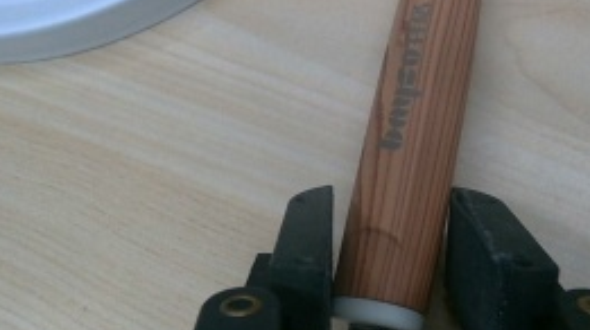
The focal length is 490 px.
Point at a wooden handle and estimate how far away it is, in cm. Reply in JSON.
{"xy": [408, 157], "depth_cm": 8.8}
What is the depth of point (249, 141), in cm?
13.2
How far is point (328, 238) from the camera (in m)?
0.08
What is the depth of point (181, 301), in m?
0.12
